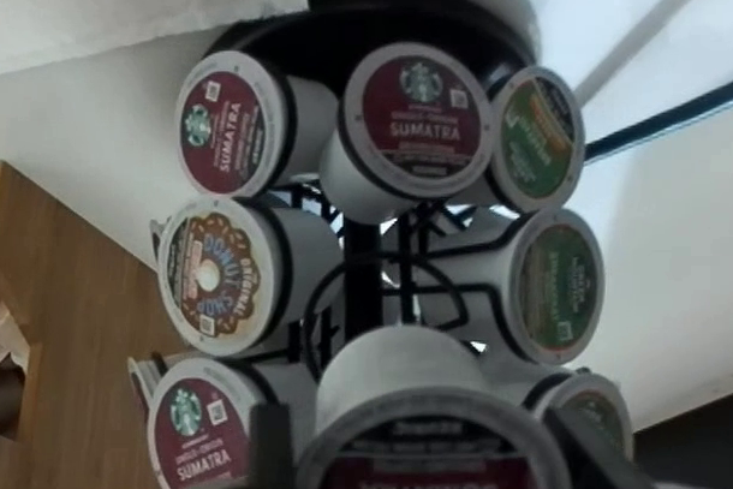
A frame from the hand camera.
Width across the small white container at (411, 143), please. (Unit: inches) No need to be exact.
Around 2 in.
